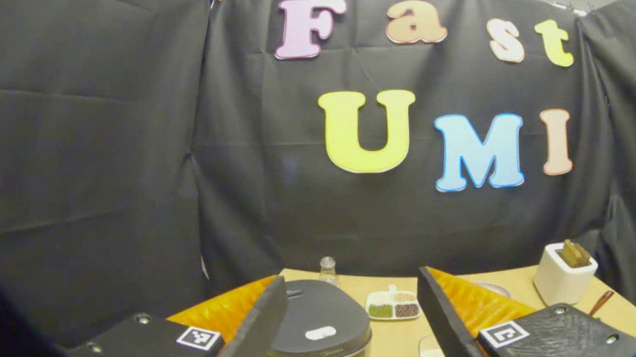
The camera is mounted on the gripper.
From the camera, how far is the spot at column 297, row 178? In inches, please. Round it. Around 39 inches
Say how much deeper the spot at column 282, row 82 sits than the spot at column 385, row 315. In inches, please. Round it. Around 11 inches
Estimate how far from the lens the spot at column 557, row 39 is. In inches, please. Round it. Around 26 inches
